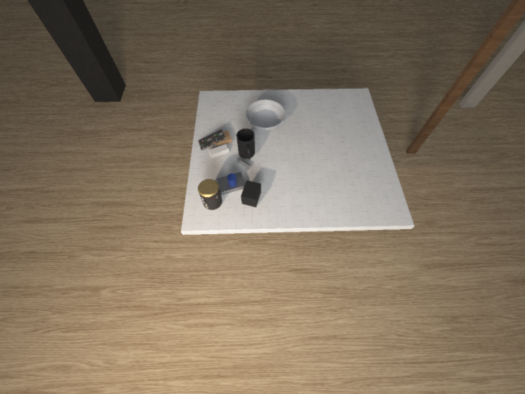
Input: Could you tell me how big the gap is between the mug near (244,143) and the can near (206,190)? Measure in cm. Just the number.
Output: 19
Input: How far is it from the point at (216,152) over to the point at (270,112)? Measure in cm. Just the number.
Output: 34
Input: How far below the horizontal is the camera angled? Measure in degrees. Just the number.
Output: 60
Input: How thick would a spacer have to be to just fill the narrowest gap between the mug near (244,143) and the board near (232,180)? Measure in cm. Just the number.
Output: 6
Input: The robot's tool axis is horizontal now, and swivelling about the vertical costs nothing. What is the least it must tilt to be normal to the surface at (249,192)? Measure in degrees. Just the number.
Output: 90
